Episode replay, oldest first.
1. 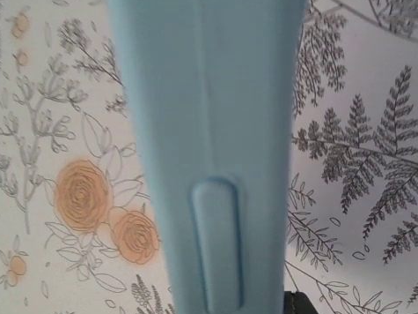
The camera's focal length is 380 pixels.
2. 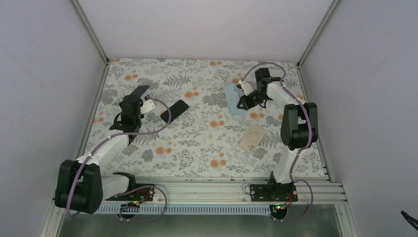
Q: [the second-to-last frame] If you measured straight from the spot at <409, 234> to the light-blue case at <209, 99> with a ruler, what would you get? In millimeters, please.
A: 131mm.
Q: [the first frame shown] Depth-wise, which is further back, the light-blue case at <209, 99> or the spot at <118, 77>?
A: The spot at <118, 77>.
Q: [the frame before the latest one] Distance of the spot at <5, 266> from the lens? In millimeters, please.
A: 240mm.
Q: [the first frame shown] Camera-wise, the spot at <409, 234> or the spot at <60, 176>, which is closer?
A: The spot at <409, 234>.
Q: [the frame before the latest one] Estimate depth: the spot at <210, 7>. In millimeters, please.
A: 36mm.
